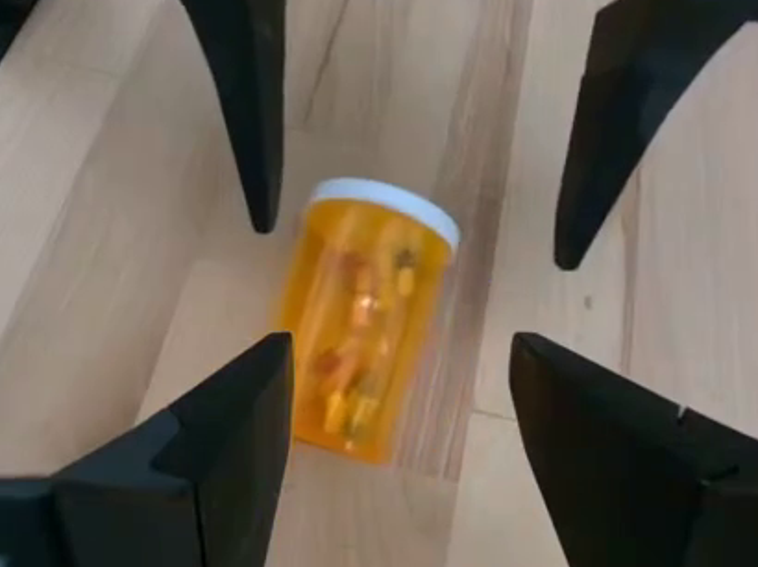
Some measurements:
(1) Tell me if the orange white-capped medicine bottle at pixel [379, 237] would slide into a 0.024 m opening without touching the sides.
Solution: No.
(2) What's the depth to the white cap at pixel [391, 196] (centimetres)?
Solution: I'd say 15.1 cm.
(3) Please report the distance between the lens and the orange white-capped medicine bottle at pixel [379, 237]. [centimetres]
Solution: Depth: 15.0 cm.
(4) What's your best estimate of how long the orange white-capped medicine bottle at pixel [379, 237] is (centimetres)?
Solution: It comes to about 6.5 cm.
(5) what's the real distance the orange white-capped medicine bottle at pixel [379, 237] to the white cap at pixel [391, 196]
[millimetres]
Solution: approx 11 mm
